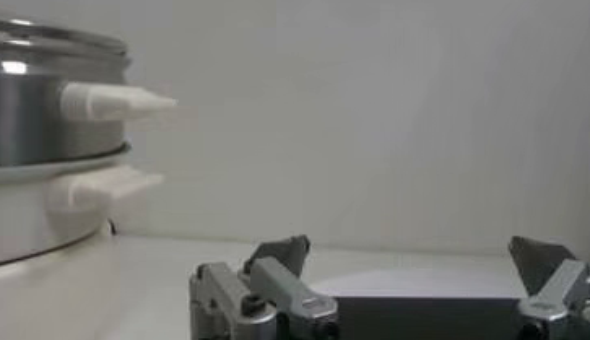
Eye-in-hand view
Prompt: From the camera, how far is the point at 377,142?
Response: 71.2 cm

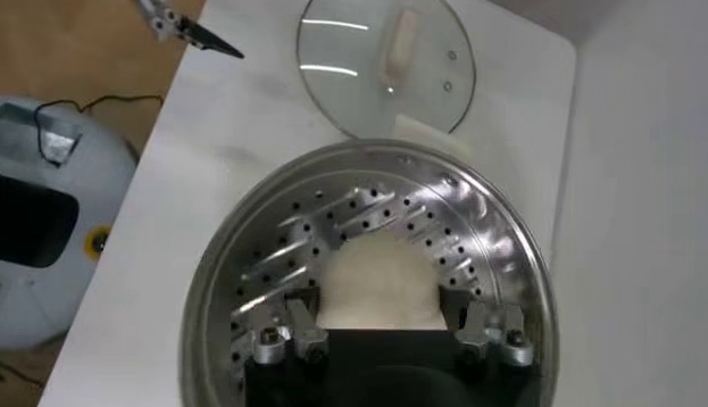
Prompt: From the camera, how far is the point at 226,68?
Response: 48.2 cm

